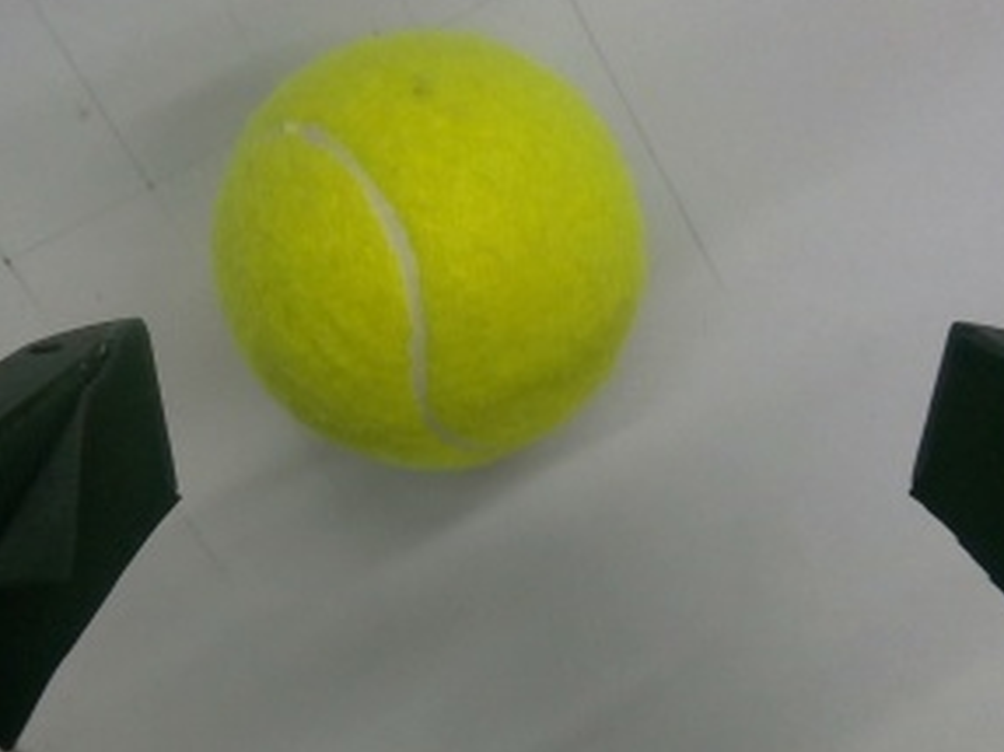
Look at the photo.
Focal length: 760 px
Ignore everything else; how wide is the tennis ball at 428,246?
0.059 m

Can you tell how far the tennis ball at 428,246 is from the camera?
0.091 m

